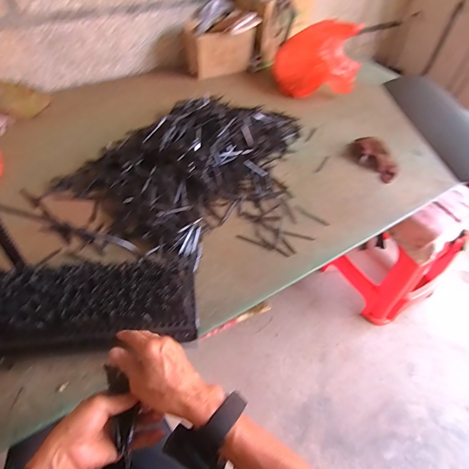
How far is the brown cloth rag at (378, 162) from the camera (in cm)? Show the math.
Edges: (354, 140), (397, 174)
Actual size: about 16.2 cm
Size in pixels = sqrt((397 - 354)^2 + (174 - 140)^2) = 55 px
Focal length: about 330 px
Depth = focal length * actual size / size in pixels = 330 * 16.2 / 55 = 97.2 cm
